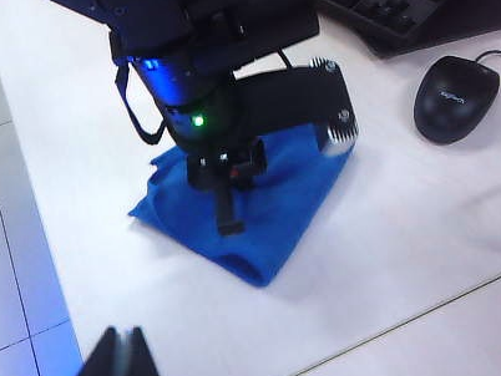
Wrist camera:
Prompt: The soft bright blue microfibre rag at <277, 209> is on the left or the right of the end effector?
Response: Right, judging by the image.

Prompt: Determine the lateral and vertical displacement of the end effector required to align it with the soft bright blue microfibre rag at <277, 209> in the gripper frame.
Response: Move 3.4 inches right and 9.1 inches down.

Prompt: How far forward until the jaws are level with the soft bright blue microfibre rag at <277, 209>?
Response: 11.7 inches along the approach axis.

